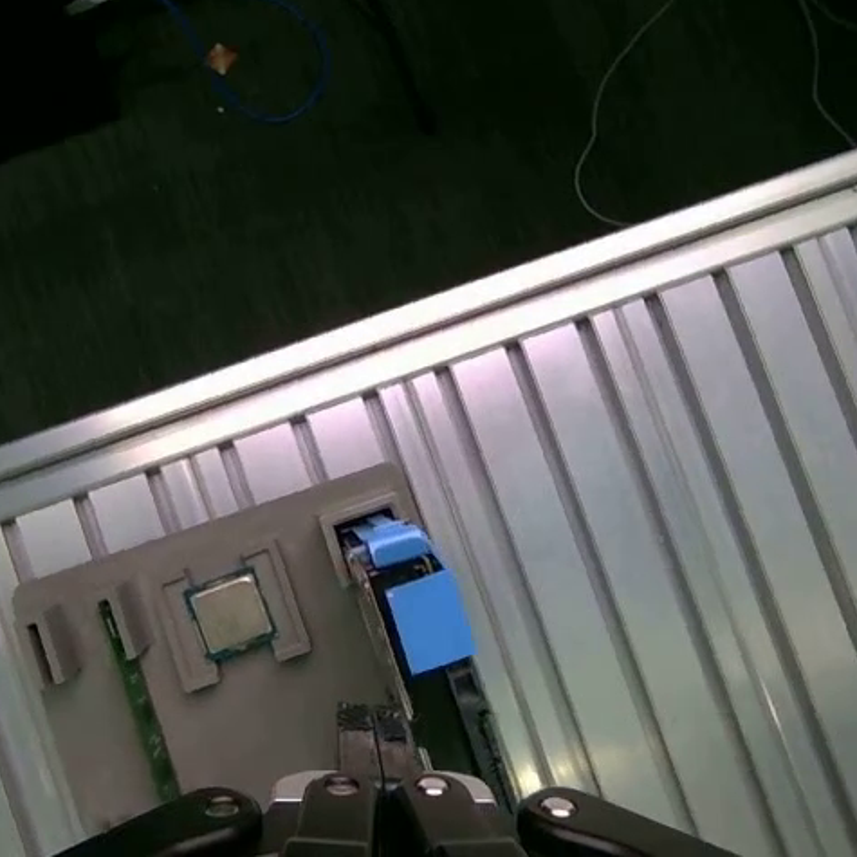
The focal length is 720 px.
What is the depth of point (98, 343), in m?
1.195
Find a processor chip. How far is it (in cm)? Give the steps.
Position in the image: (228, 608)
Edge pixels: (218, 580), (244, 649)
Span in pixels = √((244 - 218)² + (649 - 580)²) = 74 px
Real span ≈ 3.6 cm
Distance from the camera = focal length · real span / span in pixels = 720 · 3.6 / 74 = 35.0 cm
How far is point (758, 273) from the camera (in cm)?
37.8
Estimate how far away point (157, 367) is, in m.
1.192
